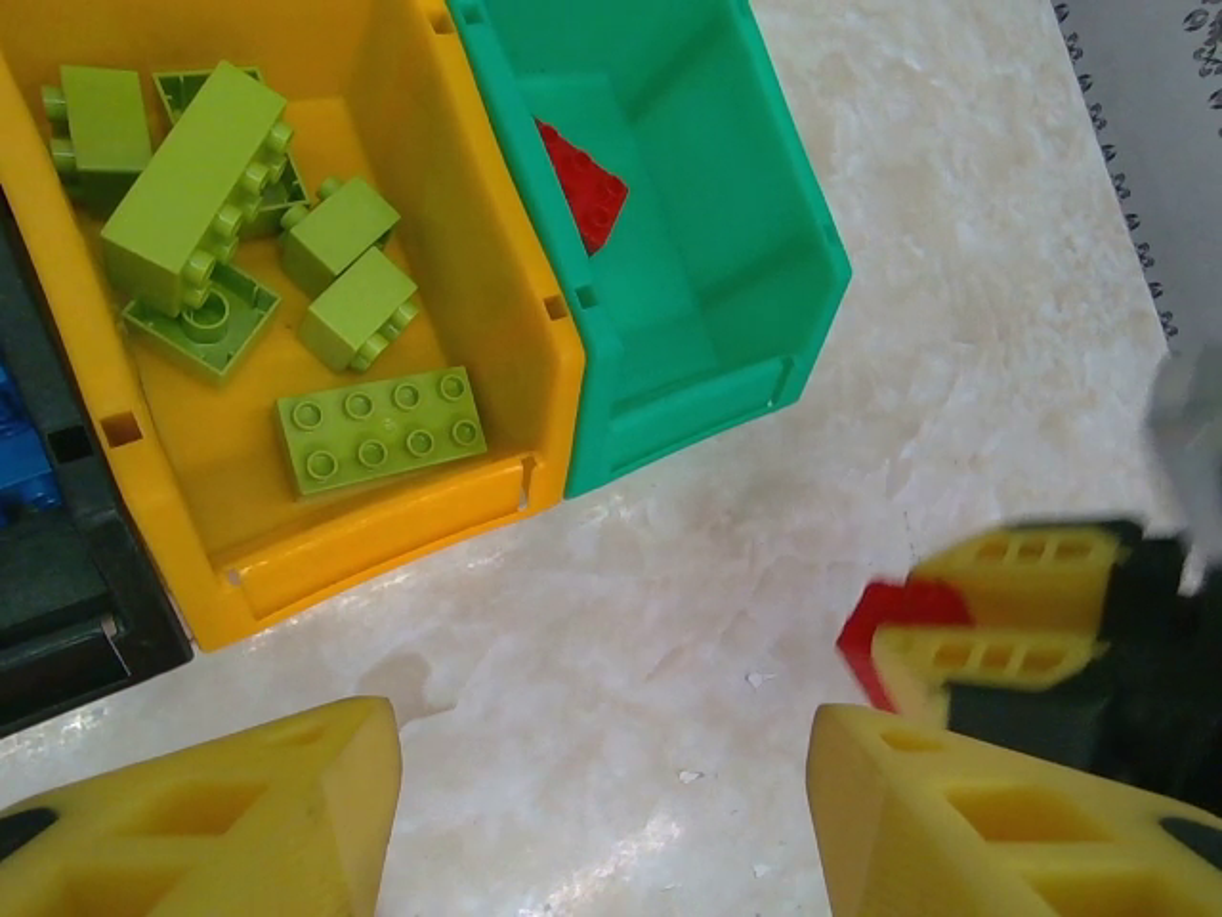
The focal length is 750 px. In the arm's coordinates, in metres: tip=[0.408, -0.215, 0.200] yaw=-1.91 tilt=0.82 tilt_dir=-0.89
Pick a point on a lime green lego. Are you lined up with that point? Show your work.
Lime green lego: at (371, 430)
Going straight down, the gripper lands at: (334, 668)
Offset right in the picture ≈ 0.002 m
Offset up in the picture ≈ 0.077 m
Picture right, in the arm's axes = (cos(yaw), sin(yaw)) = (cos(-1.91), sin(-1.91)) = (-0.333, -0.943)
Picture up, in the arm's axes = (-sin(yaw), cos(yaw)) = (0.943, -0.333)
Move = offset right · picture right + offset up · picture up = 0.002 · (-0.333, -0.943) + 0.077 · (0.943, -0.333) = (0.072, -0.028) m
Target = tip + move = (0.408, -0.215) + (0.072, -0.028) = (0.480, -0.243) m
Length of the move = √(0.072² + (-0.028)²) = 0.077 m
Lined up (within 0.02 m)? 0.077 ≥ 0.02, so no
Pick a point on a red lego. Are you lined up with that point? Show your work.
Red lego: at (596, 195)
Going straight down, the gripper lands at: (334, 668)
Offset right in the picture ≈ 0.080 m
Offset up in the picture ≈ 0.182 m
Picture right, in the arm's axes = (cos(yaw), sin(yaw)) = (cos(-1.91), sin(-1.91)) = (-0.333, -0.943)
Picture up, in the arm's axes = (-sin(yaw), cos(yaw)) = (0.943, -0.333)
Move = offset right · picture right + offset up · picture up = 0.080 · (-0.333, -0.943) + 0.182 · (0.943, -0.333) = (0.145, -0.136) m
Target = tip + move = (0.408, -0.215) + (0.145, -0.136) = (0.553, -0.351) m
Length of the move = √(0.145² + (-0.136)²) = 0.199 m
Lined up (within 0.02 m)? 0.199 ≥ 0.02, so no
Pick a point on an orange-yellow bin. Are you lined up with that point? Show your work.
Orange-yellow bin: at (375, 81)
Going straight down, the gripper lands at: (334, 668)
Offset right in the picture ≈ -0.010 m, after correcting for the viewing angle (in raw pixels, the point is right of the landing spot)
Offset up in the picture ≈ 0.191 m
Picture right, in the arm's axes = (cos(yaw), sin(yaw)) = (cos(-1.91), sin(-1.91)) = (-0.333, -0.943)
Picture up, in the arm's axes = (-sin(yaw), cos(yaw)) = (0.943, -0.333)
Move = offset right · picture right + offset up · picture up = -0.010 · (-0.333, -0.943) + 0.191 · (0.943, -0.333) = (0.183, -0.054) m
Target = tip + move = (0.408, -0.215) + (0.183, -0.054) = (0.591, -0.269) m
Length of the move = √(0.183² + (-0.054)²) = 0.191 m
Lined up (within 0.02 m)? 0.191 ≥ 0.02, so no
